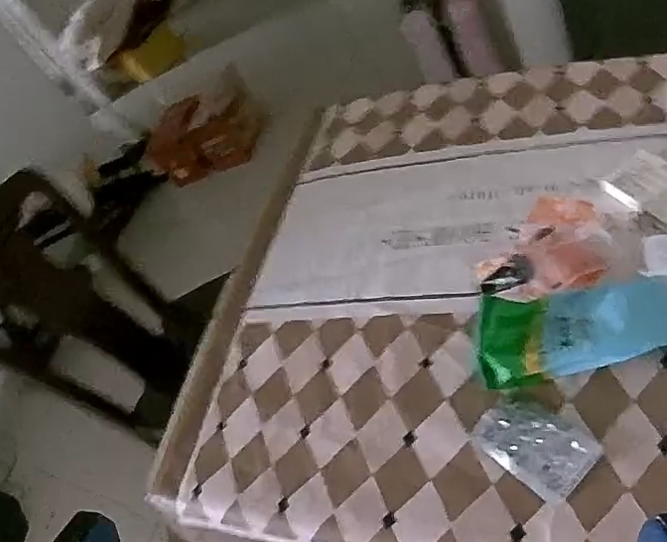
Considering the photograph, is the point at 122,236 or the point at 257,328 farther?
the point at 122,236

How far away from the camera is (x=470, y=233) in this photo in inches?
26.20

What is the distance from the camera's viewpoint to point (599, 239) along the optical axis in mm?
537

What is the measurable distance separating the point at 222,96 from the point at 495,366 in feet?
6.858

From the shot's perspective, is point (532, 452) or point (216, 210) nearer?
point (532, 452)

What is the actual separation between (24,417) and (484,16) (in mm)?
2164

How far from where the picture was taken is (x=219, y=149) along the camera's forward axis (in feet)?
7.958

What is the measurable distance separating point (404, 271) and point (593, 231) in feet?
0.734

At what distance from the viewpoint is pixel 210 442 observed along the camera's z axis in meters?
0.655

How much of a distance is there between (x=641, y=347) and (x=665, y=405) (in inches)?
2.12

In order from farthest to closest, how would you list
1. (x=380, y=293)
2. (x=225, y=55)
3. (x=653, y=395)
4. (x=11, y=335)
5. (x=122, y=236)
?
1. (x=225, y=55)
2. (x=122, y=236)
3. (x=11, y=335)
4. (x=380, y=293)
5. (x=653, y=395)

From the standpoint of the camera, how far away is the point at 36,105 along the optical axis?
2516mm

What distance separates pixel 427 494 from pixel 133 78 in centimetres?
387.2

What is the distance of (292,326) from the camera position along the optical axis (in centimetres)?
70.7

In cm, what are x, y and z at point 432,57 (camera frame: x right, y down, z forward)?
(26.8, -61.0, 164.5)

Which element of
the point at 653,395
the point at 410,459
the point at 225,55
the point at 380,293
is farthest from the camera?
the point at 225,55

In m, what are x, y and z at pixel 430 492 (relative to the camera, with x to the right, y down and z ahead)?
(0.083, 0.191, 0.500)

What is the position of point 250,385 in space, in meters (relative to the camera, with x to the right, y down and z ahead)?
(-0.094, 0.128, 0.679)

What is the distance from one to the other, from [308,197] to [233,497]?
42.6cm

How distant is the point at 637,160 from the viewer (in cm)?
60.1

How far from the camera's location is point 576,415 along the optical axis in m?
0.481

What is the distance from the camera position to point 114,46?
134.46 inches

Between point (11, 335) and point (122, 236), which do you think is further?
point (122, 236)
